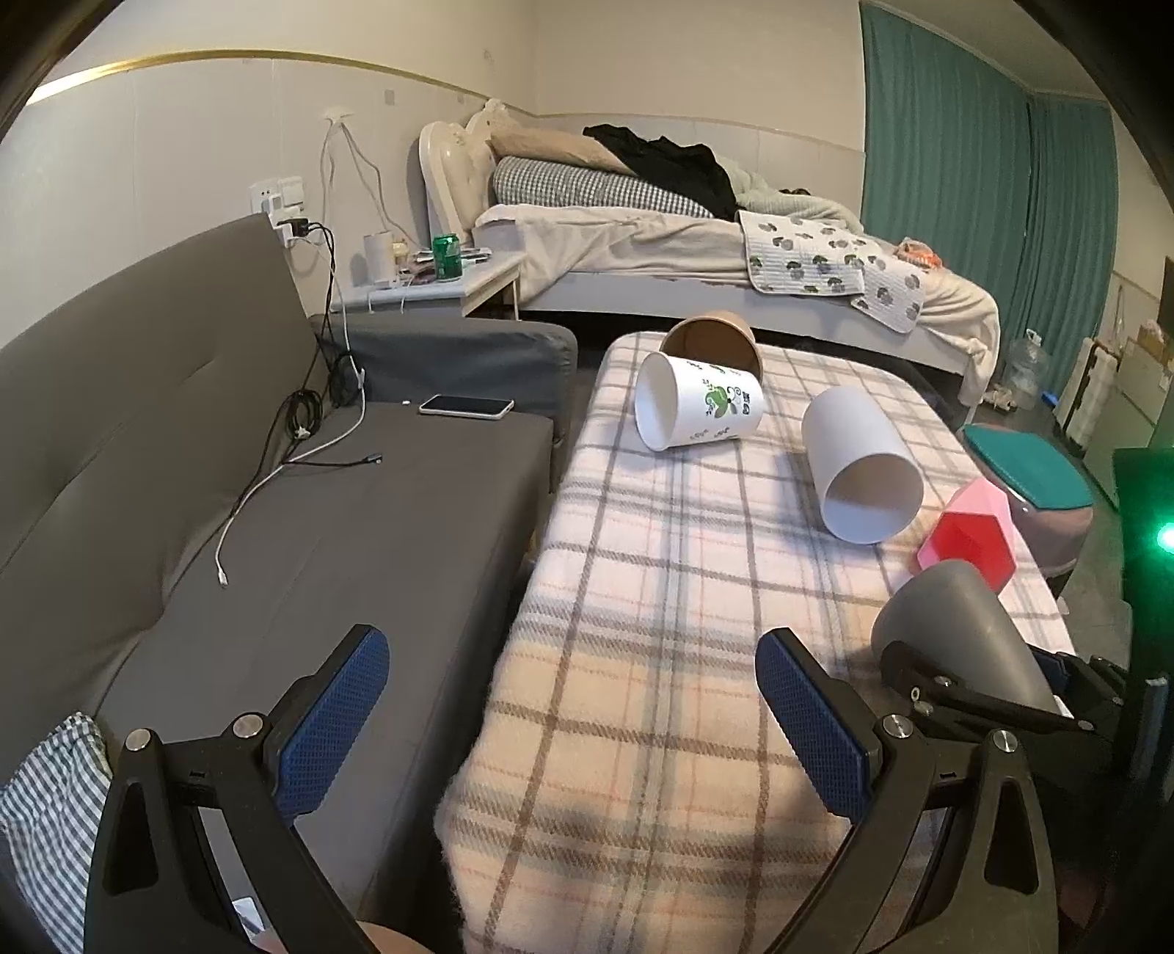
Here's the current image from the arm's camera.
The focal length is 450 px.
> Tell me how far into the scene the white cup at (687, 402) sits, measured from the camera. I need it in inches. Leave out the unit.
11.2
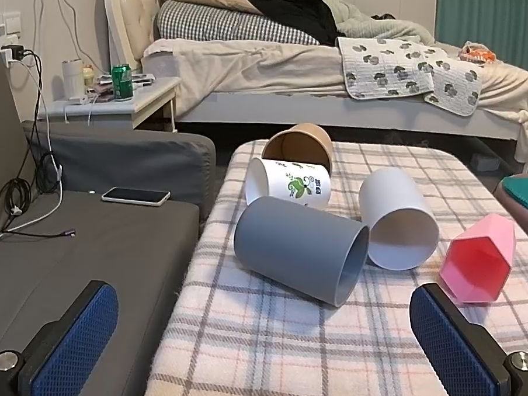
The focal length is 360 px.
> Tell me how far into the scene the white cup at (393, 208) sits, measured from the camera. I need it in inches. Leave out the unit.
11.8
